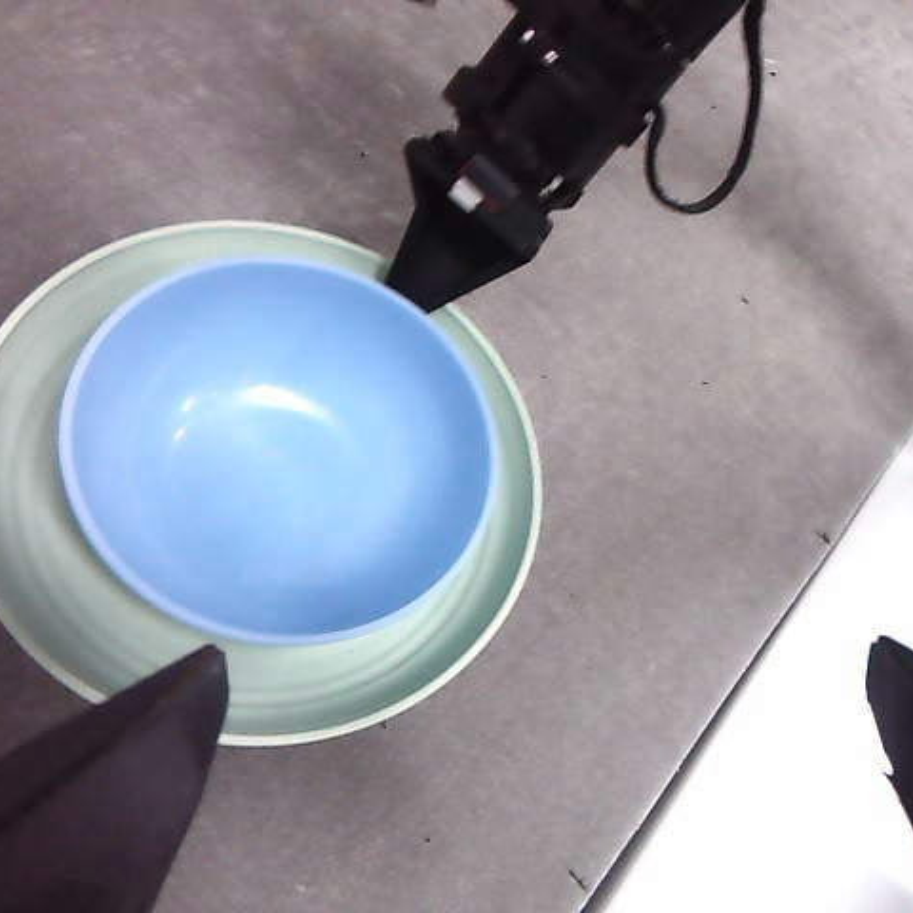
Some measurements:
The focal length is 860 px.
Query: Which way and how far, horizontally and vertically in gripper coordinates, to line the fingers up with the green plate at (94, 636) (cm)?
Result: left by 15.2 centimetres / down by 8.5 centimetres
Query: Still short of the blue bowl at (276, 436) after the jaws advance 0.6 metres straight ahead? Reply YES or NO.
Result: NO
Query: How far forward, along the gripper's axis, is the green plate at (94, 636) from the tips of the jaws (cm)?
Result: 14.3 centimetres
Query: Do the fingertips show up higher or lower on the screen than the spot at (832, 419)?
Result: lower
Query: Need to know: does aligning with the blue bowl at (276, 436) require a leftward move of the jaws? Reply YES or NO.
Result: YES
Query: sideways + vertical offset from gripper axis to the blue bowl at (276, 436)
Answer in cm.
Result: left by 11.6 centimetres / down by 4.8 centimetres
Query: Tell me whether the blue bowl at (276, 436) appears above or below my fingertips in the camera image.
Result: above
